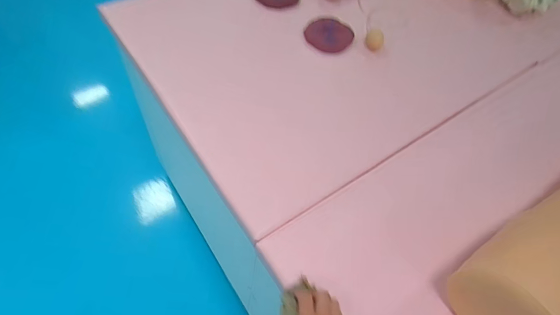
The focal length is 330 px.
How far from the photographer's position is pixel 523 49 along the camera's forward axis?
3.349 ft

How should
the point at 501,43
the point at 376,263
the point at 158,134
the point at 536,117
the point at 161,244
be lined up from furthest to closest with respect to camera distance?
the point at 161,244
the point at 158,134
the point at 501,43
the point at 536,117
the point at 376,263

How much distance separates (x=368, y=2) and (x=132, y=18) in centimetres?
70.9

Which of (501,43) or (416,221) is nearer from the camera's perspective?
(416,221)

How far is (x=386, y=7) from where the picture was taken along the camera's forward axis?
103.6cm

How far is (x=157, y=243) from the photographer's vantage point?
1654 millimetres

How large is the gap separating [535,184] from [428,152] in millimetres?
211

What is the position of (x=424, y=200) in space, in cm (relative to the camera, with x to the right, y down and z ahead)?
(29.2, 8.7, 66.9)

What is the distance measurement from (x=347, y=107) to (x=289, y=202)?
322mm

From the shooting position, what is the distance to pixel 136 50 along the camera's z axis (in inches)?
36.14

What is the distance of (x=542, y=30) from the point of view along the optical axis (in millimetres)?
1075

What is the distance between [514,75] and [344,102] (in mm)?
492

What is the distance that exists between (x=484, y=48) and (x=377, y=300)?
2.843 feet

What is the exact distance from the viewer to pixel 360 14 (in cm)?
101.0

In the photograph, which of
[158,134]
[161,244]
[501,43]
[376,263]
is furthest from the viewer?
[161,244]

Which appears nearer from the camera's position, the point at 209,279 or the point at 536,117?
the point at 536,117

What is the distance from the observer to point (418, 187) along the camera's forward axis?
27.29 inches

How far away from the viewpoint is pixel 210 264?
1.399 meters

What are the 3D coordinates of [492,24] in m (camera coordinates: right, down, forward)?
(0.694, -0.435, 1.084)

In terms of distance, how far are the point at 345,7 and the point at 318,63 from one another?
0.222 m

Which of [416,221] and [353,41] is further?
[353,41]

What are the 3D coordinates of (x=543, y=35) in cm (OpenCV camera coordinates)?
(84.3, -39.1, 106.2)

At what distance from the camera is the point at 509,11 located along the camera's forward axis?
3.686ft
